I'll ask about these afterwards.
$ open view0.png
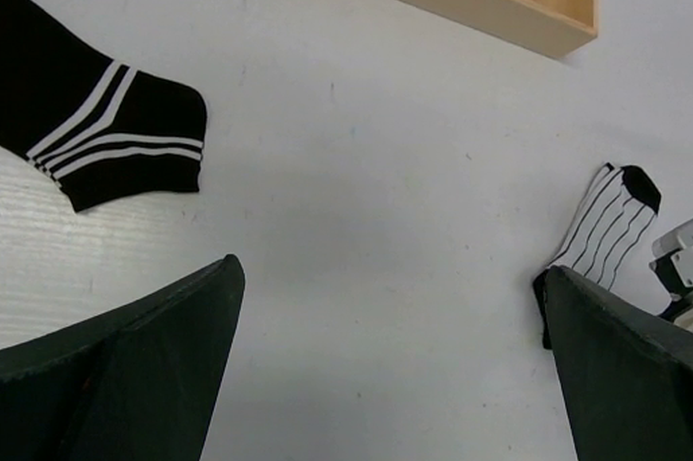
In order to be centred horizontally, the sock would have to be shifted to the right.
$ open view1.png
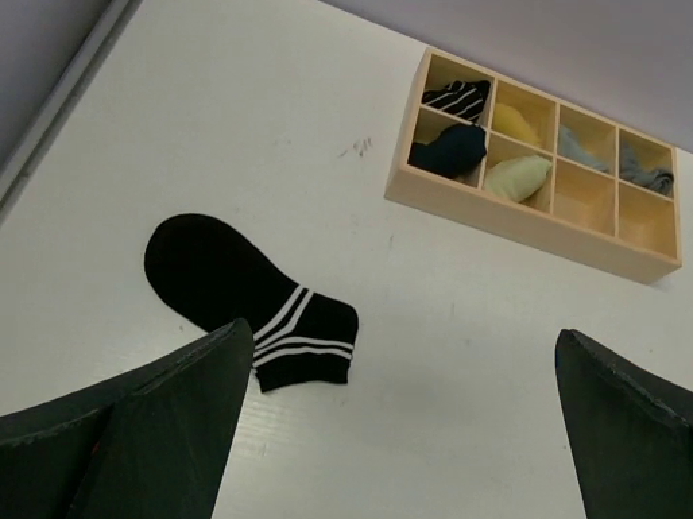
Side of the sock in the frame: left.
